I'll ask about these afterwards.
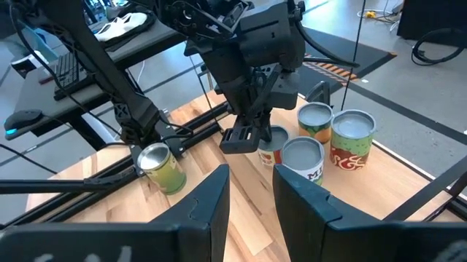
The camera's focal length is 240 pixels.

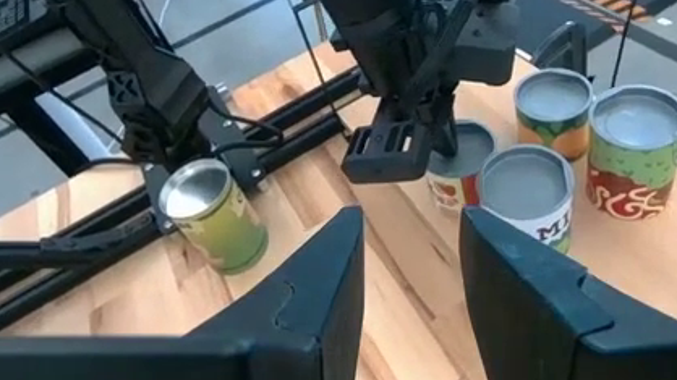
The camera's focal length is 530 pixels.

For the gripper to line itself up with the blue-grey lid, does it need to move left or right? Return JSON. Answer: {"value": "right"}
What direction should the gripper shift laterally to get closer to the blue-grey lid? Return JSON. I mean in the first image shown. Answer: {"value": "right"}
